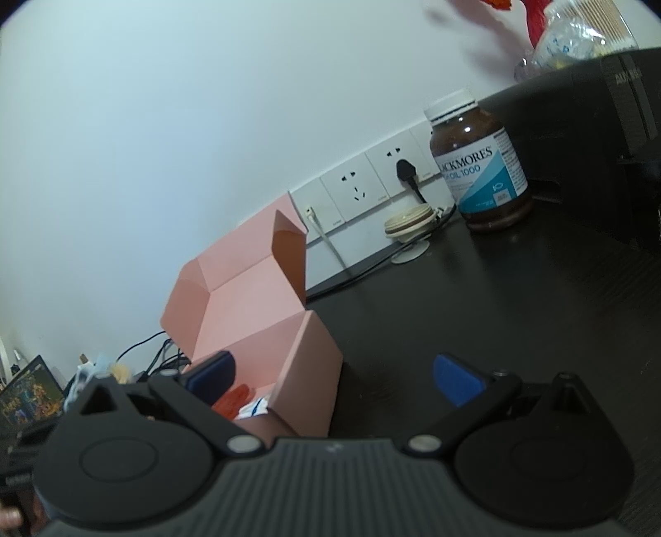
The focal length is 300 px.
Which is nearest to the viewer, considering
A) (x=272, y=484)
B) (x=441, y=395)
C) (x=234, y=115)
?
(x=272, y=484)

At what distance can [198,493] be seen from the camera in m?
0.040

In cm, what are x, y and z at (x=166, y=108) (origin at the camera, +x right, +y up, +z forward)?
(-31.6, 33.0, 45.4)

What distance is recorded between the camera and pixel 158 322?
60.1 cm

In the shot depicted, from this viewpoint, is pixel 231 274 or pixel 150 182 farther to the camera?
pixel 150 182

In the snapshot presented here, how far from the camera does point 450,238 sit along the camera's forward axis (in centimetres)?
37.8

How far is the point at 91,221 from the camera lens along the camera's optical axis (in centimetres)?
53.6

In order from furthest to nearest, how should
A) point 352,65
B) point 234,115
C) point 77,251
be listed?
1. point 77,251
2. point 234,115
3. point 352,65

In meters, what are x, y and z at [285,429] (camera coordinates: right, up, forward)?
(-0.027, -0.086, 0.161)

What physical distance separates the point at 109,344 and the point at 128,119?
0.561 metres

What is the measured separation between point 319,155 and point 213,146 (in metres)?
0.191

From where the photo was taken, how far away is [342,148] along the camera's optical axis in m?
0.467

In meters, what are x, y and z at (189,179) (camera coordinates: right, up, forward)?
(-0.262, 0.187, 0.499)

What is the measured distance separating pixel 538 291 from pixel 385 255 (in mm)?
257

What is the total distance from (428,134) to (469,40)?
0.219 metres

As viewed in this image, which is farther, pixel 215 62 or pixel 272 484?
pixel 215 62

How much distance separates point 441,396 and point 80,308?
2.847 ft

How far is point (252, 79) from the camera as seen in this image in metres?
0.433

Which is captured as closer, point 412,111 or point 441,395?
point 441,395

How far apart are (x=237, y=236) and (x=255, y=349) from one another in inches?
6.06

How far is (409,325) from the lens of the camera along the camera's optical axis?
10.45 inches

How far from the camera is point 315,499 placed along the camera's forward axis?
41 mm

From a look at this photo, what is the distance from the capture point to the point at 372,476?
0.153 ft
